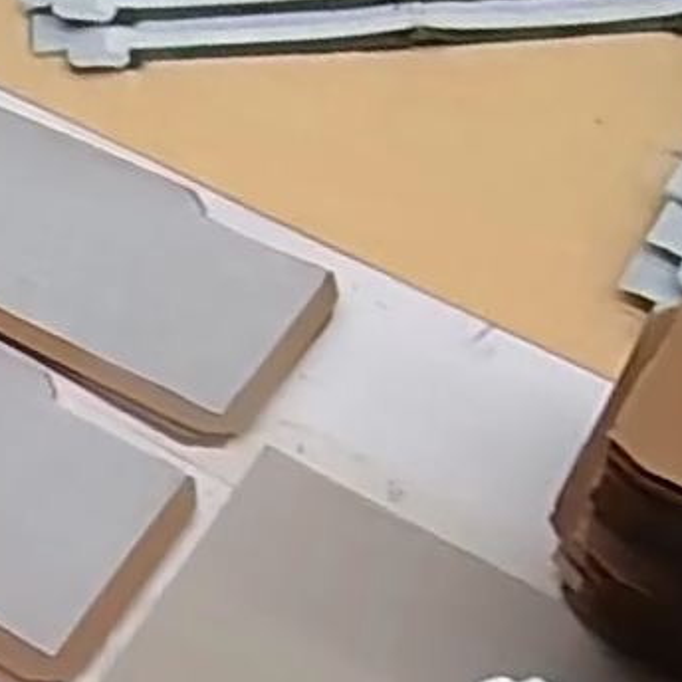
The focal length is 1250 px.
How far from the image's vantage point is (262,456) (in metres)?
0.464

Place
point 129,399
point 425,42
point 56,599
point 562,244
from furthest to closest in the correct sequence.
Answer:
point 425,42, point 562,244, point 129,399, point 56,599

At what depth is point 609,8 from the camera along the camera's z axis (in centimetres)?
63.4

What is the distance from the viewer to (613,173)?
0.560 m

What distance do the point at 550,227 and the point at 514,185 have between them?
0.091 feet

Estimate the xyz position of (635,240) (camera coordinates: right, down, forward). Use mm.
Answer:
(119, -42, 531)

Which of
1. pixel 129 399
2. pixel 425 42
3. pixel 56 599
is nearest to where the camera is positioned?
pixel 56 599

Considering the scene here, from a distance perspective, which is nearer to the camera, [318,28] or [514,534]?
[514,534]

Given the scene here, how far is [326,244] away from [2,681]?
0.222m

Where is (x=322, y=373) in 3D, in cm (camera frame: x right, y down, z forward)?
(-0.8, 1.3, 49.3)

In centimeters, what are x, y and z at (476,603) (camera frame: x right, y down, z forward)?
(4.5, 8.8, 43.8)

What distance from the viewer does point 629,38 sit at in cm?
62.1

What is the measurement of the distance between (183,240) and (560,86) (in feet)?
0.648

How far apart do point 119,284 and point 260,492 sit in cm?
11.1

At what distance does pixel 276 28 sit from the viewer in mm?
616

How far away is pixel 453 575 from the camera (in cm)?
44.4

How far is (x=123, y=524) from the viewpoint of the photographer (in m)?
0.442

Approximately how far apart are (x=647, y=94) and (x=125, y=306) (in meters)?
0.264

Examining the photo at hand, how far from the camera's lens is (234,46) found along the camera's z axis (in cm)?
60.5

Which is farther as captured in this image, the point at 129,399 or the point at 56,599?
the point at 129,399

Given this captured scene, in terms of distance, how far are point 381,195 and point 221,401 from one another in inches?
5.05

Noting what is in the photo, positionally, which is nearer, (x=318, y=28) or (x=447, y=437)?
(x=447, y=437)

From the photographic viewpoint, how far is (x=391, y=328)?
0.508 m
